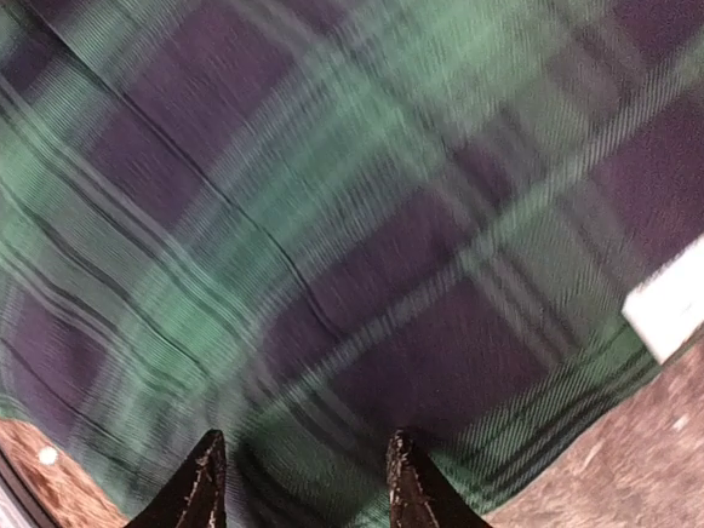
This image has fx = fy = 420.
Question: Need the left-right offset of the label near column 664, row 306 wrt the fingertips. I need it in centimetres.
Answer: The horizontal offset in the image from the tool tip to the label near column 664, row 306 is 9.3 cm right.

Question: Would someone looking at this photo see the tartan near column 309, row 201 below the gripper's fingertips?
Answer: No.

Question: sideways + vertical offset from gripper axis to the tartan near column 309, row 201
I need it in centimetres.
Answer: To line the gripper up with the tartan near column 309, row 201 in its own frame, it should move 0.1 cm right and 5.0 cm up.

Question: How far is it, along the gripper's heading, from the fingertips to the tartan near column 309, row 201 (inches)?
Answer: Counting only the direction the gripper points, the tartan near column 309, row 201 is ahead of the jaw tips by 1.4 in.

